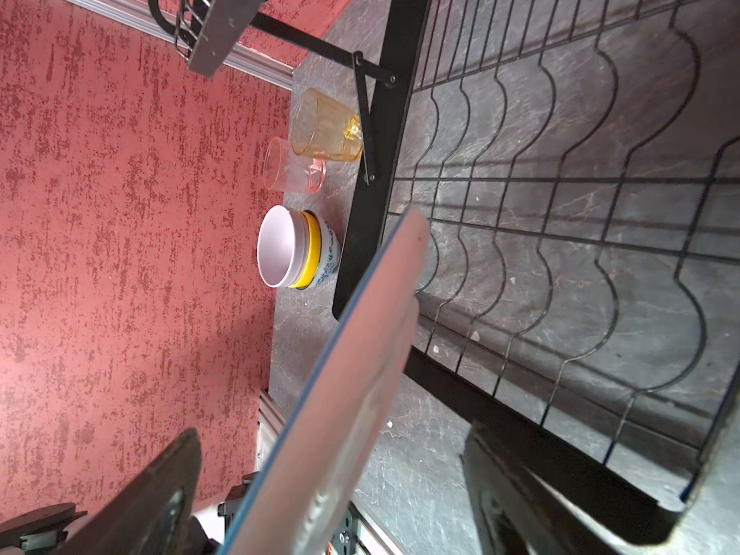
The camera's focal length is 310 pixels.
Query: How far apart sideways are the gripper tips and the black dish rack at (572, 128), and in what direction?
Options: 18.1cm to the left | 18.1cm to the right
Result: 18.1cm to the right
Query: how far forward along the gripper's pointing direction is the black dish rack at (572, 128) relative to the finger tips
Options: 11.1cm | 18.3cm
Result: 18.3cm
